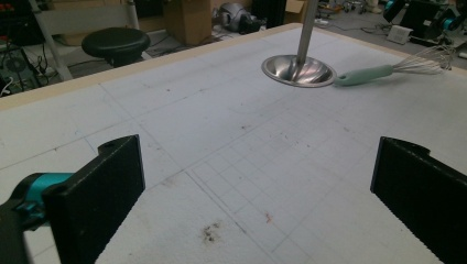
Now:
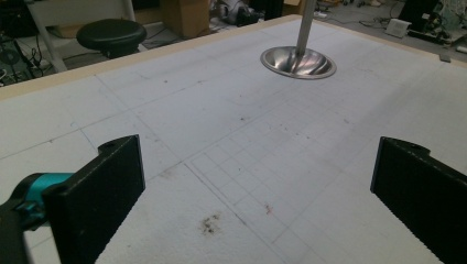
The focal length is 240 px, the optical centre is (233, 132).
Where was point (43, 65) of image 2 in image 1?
[48, 72]
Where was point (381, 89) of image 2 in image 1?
[381, 97]
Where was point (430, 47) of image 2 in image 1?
[431, 54]
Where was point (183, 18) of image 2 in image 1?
[186, 25]
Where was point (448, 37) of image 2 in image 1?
[450, 44]
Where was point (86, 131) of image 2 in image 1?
[90, 139]
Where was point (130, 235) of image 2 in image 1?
[132, 244]
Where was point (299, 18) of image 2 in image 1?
[299, 26]
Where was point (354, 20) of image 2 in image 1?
[355, 27]
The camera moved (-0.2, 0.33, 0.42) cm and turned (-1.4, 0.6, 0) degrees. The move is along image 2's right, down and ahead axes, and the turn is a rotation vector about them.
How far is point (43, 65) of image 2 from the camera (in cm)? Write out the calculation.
Same point in image 1: (48, 72)
Lens distortion: small
With the camera's turn undone = (48, 72) rotated by (1.4, -0.6, 0) degrees = (43, 65)
Disparity in x = 43 - 43 = 0 px, too small to triangulate
Depth ≈ 154.4 cm
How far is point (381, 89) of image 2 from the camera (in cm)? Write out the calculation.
Same point in image 1: (381, 97)
Lens distortion: small
With the camera's turn undone = (381, 97) rotated by (1.4, -0.6, 0) degrees = (378, 91)
Disparity in x = 378 - 381 = -3 px, too small to triangulate
Depth ≈ 42.3 cm
